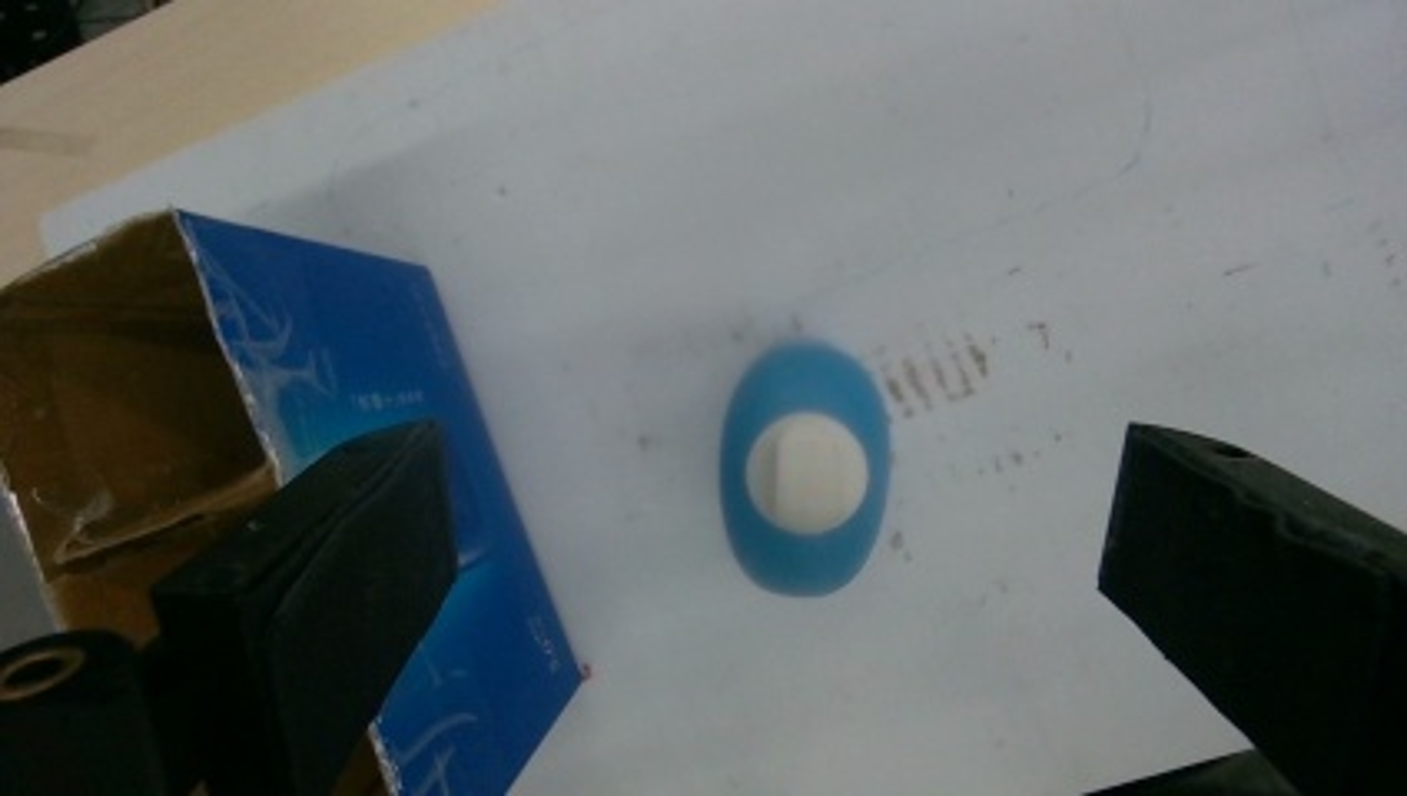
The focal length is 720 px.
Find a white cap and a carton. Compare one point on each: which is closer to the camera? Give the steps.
White cap: pixel (804, 469), depth ≈ 19.1 cm
Carton: pixel (489, 595), depth ≈ 34.0 cm
Comparison: 19.1 < 34.0
Answer: white cap
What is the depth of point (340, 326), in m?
0.295
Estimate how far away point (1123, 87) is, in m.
0.353
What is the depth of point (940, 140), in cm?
36.5
